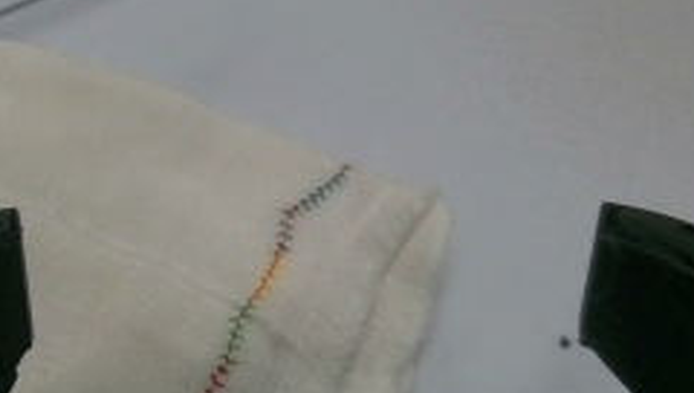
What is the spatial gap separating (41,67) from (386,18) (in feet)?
0.39

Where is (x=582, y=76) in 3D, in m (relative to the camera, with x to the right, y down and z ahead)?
(0.080, -0.041, 0.233)

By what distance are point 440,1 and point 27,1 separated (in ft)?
0.49

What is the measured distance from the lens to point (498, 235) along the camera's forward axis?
18.4cm

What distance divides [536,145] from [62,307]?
5.84 inches

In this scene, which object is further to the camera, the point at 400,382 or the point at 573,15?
the point at 573,15

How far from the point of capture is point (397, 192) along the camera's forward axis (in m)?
0.18

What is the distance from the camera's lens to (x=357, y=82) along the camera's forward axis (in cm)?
20.7

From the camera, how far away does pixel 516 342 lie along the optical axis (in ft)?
0.54

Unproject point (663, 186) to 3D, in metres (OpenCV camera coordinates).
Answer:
(0.095, -0.003, 0.209)

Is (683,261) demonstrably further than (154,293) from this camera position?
No

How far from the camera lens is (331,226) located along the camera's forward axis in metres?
0.17

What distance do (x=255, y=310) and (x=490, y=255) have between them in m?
0.07

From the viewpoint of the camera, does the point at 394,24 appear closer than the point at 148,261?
No

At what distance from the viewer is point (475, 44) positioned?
23.1 centimetres

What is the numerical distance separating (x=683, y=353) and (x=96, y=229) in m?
0.13

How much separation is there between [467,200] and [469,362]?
4.9 cm

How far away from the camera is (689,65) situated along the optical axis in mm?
249

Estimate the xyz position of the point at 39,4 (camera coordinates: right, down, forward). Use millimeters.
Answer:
(-103, -65, 196)

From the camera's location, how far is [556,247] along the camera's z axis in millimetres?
186

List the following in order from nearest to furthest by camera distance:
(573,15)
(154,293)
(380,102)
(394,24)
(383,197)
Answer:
(154,293) < (383,197) < (380,102) < (394,24) < (573,15)

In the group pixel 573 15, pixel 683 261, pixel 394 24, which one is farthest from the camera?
pixel 573 15

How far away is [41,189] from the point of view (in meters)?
0.16
